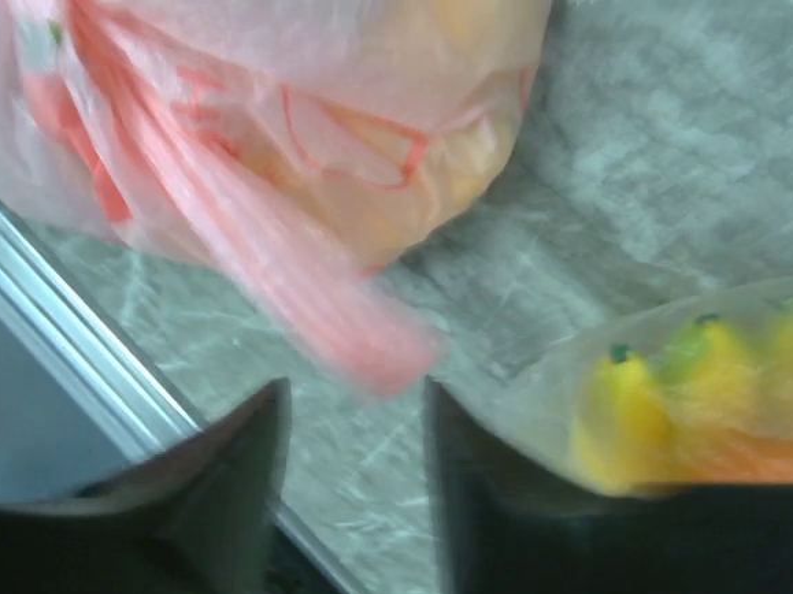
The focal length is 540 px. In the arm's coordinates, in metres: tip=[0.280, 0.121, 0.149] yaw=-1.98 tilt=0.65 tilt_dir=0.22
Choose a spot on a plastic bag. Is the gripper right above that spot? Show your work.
Plastic bag: pixel (278, 143)
Where the gripper would land: (479, 272)
Offset right in the image ≈ -0.043 m
Offset up in the image ≈ 0.064 m
Image right, in the arm's axes = (cos(yaw), sin(yaw)) = (cos(-1.98), sin(-1.98)) = (-0.398, -0.917)
Image up, in the arm's axes = (-sin(yaw), cos(yaw)) = (0.917, -0.398)
Move = offset right × image right + offset up × image up = -0.043 × (-0.398, -0.917) + 0.064 × (0.917, -0.398) = (0.076, 0.014) m
Target = tip + move = (0.280, 0.121) + (0.076, 0.014) = (0.356, 0.135) m
Distance to move = √(0.076² + 0.014²) = 0.077 m
Lined up (within 0.02 m)? 0.077 ≥ 0.02, so no
